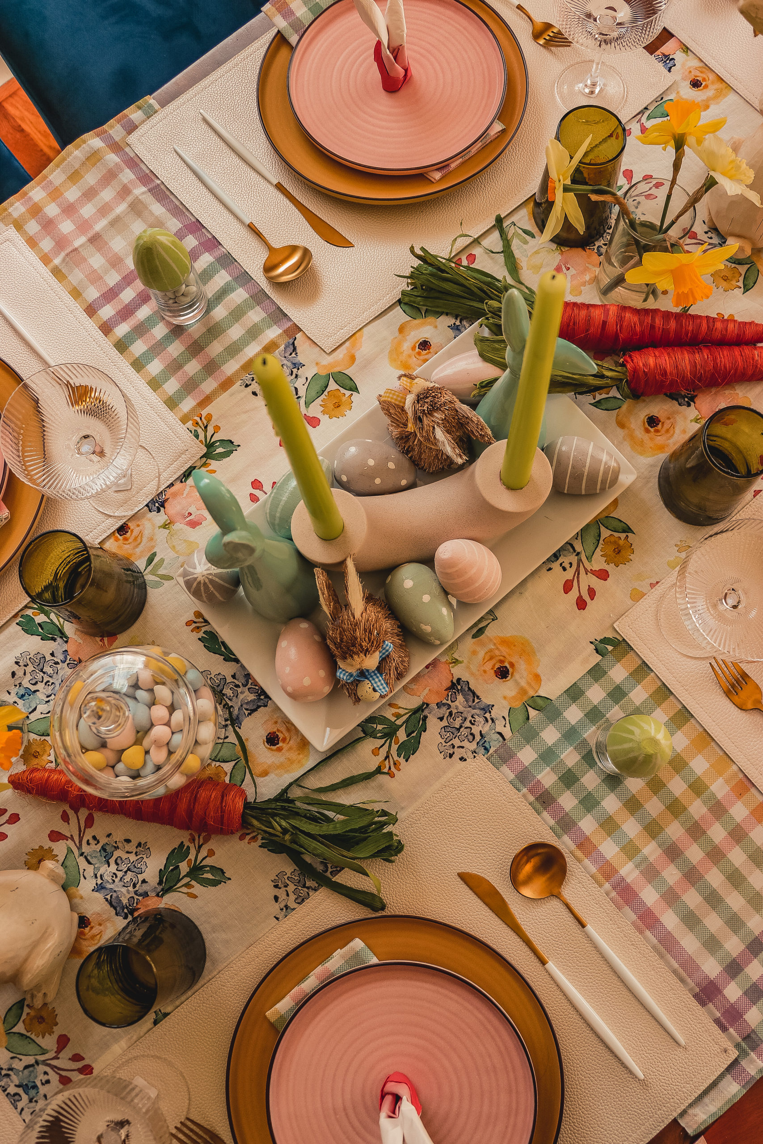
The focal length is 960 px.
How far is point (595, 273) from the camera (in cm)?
97.2
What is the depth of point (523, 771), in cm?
85.8
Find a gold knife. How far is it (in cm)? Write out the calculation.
Position in the image: (557, 976)
Opposite edges: (463, 871), (642, 1079)
Apparent size = sqrt((642 - 463)^2 + (1079 - 871)^2) = 274 px
Actual size ≈ 23.5 cm
Depth = focal length * actual size / apparent size = 960 * 23.5 / 274 = 82.3 cm
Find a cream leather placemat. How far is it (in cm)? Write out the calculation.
Position in the image: (368, 229)
Opposite edges: (195, 211), (666, 82)
Apparent size = sqrt((666 - 195)^2 + (211 - 82)^2) = 488 px
Actual size ≈ 50.6 cm
Depth = focal length * actual size / apparent size = 960 * 50.6 / 488 = 99.5 cm
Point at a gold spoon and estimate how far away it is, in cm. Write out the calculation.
Position in the image: (548, 883)
Opposite edges: (523, 847), (683, 1044)
Apparent size = sqrt((683 - 523)^2 + (1044 - 847)^2) = 254 px
Actual size ≈ 21.9 cm
Depth = focal length * actual size / apparent size = 960 * 21.9 / 254 = 82.8 cm
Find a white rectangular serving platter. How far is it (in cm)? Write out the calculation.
Position in the image: (508, 554)
Opposite edges: (258, 681), (600, 434)
Apparent size = sqrt((600 - 258)^2 + (681 - 434)^2) = 422 px
Actual size ≈ 38.2 cm
Depth = focal length * actual size / apparent size = 960 * 38.2 / 422 = 86.9 cm
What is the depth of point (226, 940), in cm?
83.4
